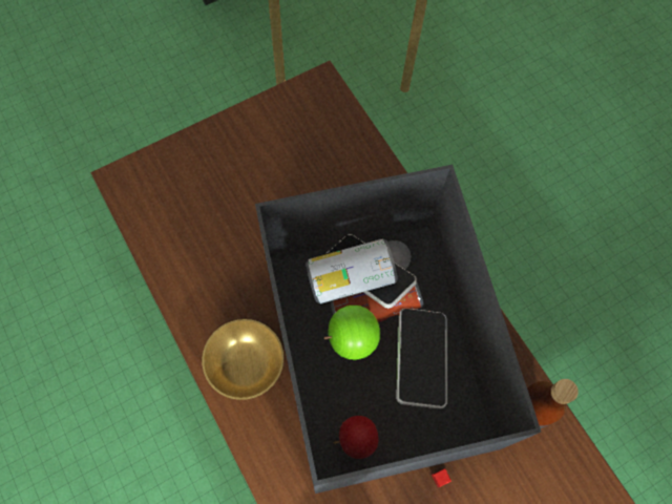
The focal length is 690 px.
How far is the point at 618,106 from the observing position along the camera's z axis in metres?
2.130

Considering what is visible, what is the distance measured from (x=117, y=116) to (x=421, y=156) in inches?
36.24

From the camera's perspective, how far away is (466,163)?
204.7 centimetres

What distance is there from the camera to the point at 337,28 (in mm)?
2216

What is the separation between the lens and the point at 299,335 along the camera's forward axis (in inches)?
45.74

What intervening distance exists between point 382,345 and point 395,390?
0.075 metres

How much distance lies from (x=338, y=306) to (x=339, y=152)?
0.367 meters

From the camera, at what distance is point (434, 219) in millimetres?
1194

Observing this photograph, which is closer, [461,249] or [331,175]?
[461,249]

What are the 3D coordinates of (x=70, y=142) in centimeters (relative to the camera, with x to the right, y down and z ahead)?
(-78.5, -32.5, 204.5)

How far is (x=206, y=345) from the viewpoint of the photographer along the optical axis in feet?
3.633

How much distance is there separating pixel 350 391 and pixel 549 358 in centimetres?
89.2

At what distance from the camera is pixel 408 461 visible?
2.895ft

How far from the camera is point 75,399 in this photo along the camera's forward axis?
5.808 ft

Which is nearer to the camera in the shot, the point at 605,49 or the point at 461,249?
the point at 461,249

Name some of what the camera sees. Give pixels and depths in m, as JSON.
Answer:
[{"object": "bowl", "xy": [243, 359], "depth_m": 1.144}, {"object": "phone", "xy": [422, 359], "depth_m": 0.997}, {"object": "can", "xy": [351, 271], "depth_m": 0.979}]

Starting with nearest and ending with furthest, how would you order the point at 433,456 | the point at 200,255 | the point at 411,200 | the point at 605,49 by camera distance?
1. the point at 433,456
2. the point at 411,200
3. the point at 200,255
4. the point at 605,49

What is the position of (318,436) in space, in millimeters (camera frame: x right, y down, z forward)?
(-28, 292, 1102)
